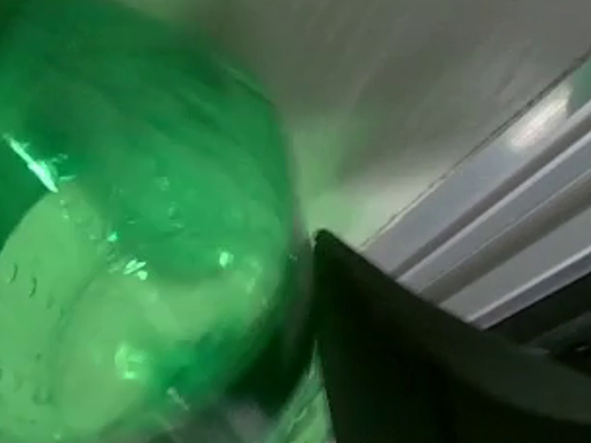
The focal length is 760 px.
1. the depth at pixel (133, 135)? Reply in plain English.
From the lens, pixel (133, 135) is about 3.8 in away.
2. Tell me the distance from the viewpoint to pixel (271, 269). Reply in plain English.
The distance between the lens and pixel (271, 269) is 4.6 in.
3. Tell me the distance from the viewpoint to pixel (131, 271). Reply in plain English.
The distance between the lens and pixel (131, 271) is 4.1 in.
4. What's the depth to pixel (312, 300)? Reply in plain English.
Pixel (312, 300) appears at a camera distance of 5.5 in.
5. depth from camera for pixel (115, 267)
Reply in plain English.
The range from the camera to pixel (115, 267) is 4.0 in.
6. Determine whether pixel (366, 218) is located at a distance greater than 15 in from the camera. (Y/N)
N
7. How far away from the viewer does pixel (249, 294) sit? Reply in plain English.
The camera sees pixel (249, 294) at a depth of 4.5 in.
